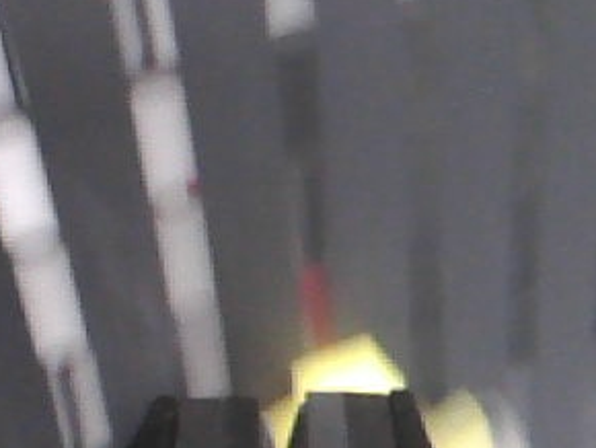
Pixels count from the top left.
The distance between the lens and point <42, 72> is 10.7 cm.
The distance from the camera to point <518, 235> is 15.5 cm.
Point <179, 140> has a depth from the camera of 12.0 cm.
